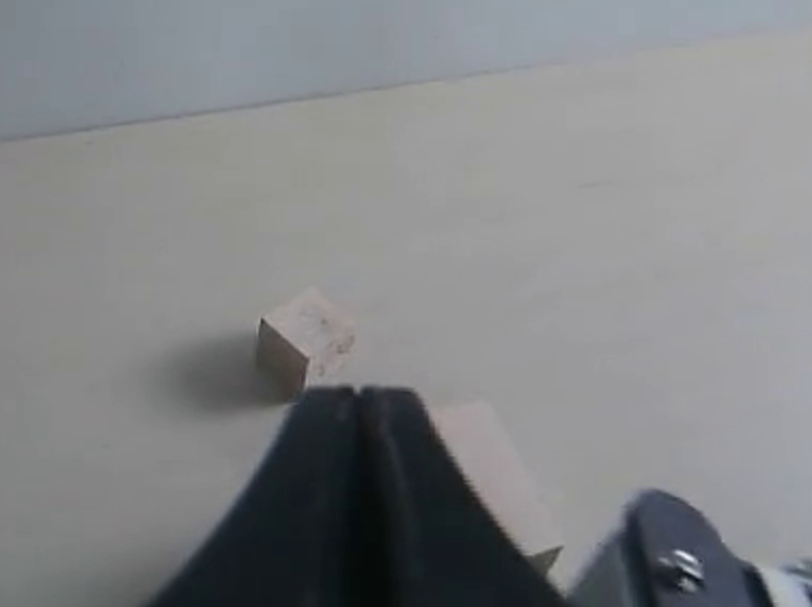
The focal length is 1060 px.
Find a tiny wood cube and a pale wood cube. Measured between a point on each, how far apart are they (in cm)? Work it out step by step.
Tiny wood cube: pixel (306, 341), depth ≈ 58.5 cm
Pale wood cube: pixel (500, 481), depth ≈ 49.0 cm
Difference across the image ≈ 10.7 cm
Depth difference = 58.5 − 49.0 = 9.5 cm
Straight-line distance = √(difference across the image² + depth difference²) = √(10.7² + 9.5²) = 14.3 cm
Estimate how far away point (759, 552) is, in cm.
57.9
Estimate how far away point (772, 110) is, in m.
0.899
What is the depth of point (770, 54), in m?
0.963
